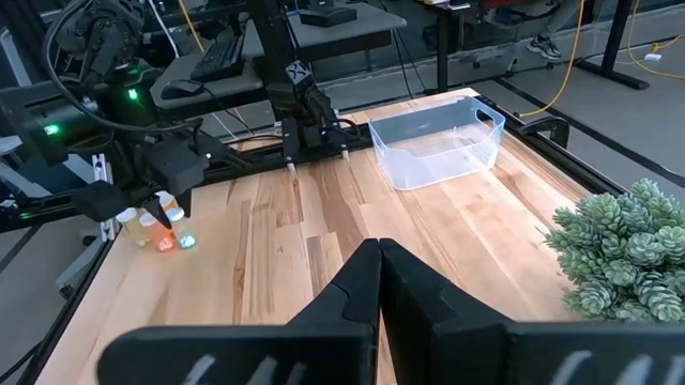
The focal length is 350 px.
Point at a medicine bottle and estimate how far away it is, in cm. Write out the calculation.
Pixel: (177, 215)
Endpoints: (172, 208), (190, 247)
Apparent size = √((190 − 172)² + (247 − 208)²) = 43 px
True size ≈ 6.6 cm
Depth = focal length × true size ÷ apparent size = 350 × 6.6 ÷ 43 = 53.7 cm
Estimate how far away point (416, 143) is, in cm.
66.6
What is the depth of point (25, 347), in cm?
145.0
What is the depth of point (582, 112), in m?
2.38
